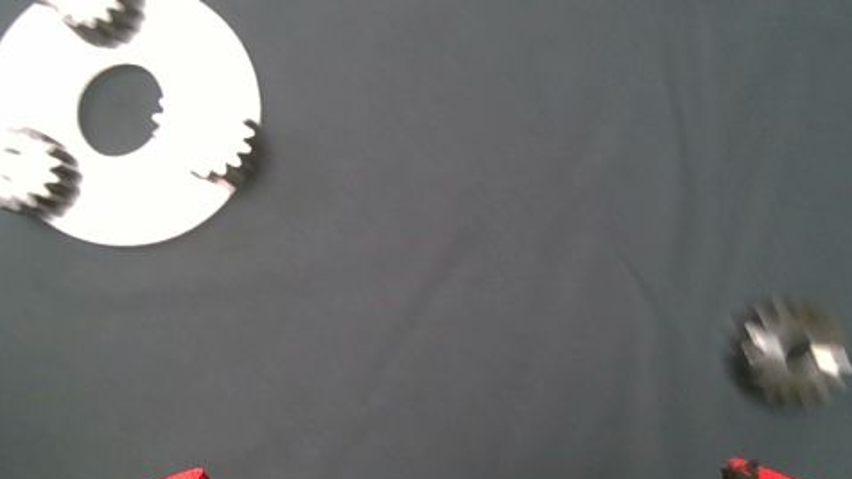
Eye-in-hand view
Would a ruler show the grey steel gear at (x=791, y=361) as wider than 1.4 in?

Yes.

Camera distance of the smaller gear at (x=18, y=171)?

32.5 cm.

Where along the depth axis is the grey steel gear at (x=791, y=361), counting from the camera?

34.8 cm.

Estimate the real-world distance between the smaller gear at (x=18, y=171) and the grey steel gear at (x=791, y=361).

39.2 cm.

